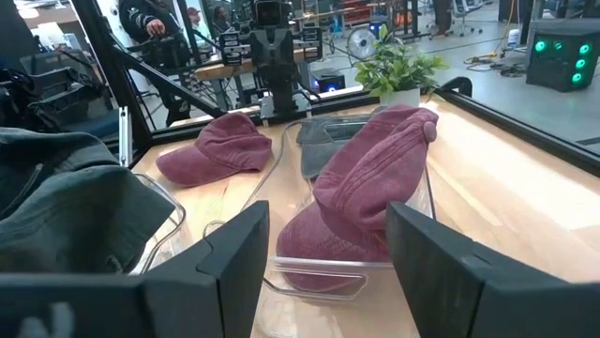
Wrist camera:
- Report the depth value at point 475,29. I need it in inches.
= 163
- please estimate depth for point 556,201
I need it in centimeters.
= 35
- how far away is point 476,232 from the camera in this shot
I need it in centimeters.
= 33
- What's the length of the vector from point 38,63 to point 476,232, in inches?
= 143
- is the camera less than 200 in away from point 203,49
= yes
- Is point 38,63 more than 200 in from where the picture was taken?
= no
